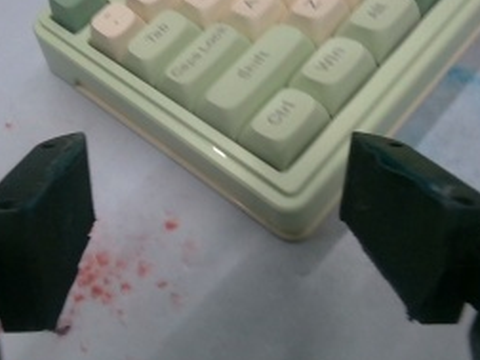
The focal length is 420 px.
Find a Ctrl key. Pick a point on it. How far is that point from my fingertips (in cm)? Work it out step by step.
Where the fingertips would meet: pixel (214, 171), depth ≈ 10.8 cm
Ctrl key: pixel (286, 124), depth ≈ 11.7 cm
Ahead = object depth - fingertip depth = 11.7 - 10.8 = 0.9 cm
Right of the fingertips ≈ 2.1 cm
Down from the fingertips ≈ -1.4 cm
Distance = √(ahead² + right² + down²) = √(0.9² + 2.1² + (-1.4)²) = 2.7 cm
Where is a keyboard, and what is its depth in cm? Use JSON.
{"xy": [250, 60], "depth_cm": 13.0}
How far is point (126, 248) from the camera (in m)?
0.146
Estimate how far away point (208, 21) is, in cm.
14.7
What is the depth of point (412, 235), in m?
0.081
